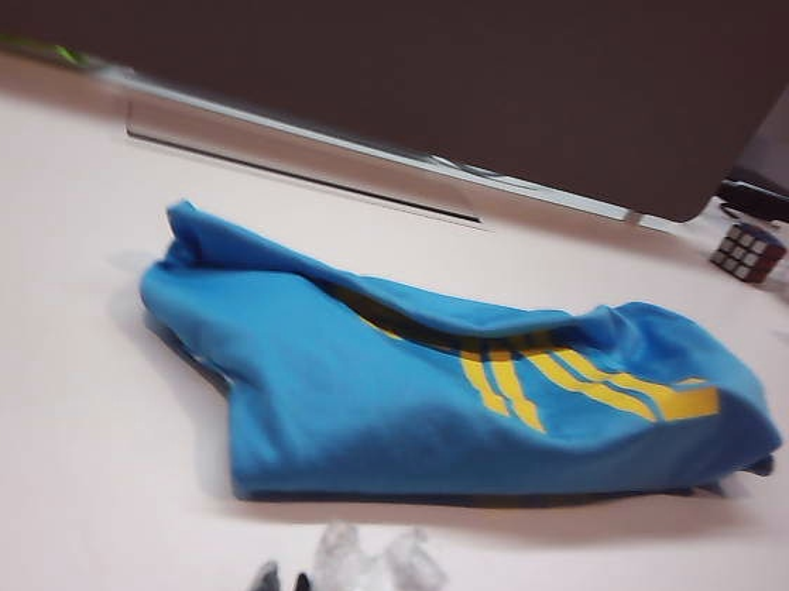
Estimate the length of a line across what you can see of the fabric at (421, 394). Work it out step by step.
Real size ≈ 34.3 cm
Endpoints: (182, 342), (747, 466)
Size in the image = √((747 - 182)² + (466 - 342)²) = 578 px
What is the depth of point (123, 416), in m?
0.30
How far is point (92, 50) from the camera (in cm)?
63.6
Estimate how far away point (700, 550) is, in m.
0.37
